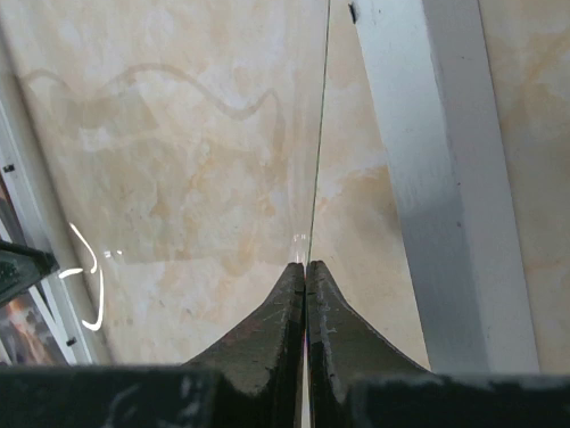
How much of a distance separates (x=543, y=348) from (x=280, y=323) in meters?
0.080

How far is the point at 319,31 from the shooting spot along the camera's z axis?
0.495 feet

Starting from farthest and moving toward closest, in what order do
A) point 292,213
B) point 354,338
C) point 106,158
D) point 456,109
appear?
1. point 106,158
2. point 292,213
3. point 456,109
4. point 354,338

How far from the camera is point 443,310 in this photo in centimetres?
12.4

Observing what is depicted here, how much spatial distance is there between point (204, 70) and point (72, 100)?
0.136 metres

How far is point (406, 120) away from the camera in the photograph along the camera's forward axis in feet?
0.371

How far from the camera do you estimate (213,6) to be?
18.3 cm

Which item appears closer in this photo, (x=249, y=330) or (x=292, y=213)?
(x=249, y=330)

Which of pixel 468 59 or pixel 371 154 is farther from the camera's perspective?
pixel 371 154

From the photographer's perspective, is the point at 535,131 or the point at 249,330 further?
the point at 535,131

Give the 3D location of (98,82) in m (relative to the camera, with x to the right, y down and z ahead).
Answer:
(-0.098, -0.070, 0.266)

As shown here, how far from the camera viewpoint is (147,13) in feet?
0.703

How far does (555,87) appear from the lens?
10.7cm

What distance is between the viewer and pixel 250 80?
7.09 inches

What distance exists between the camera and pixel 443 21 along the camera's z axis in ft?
0.352

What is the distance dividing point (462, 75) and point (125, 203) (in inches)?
8.73

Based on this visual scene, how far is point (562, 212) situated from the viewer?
11.5 centimetres

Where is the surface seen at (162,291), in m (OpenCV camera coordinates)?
(-0.070, 0.045, 0.289)

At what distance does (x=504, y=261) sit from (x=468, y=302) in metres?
0.014

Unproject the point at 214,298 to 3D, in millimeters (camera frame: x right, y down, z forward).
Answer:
(-34, 42, 248)

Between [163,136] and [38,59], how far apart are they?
0.455ft

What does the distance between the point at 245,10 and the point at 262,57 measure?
0.056 feet

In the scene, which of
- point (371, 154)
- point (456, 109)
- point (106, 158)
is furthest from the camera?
point (106, 158)
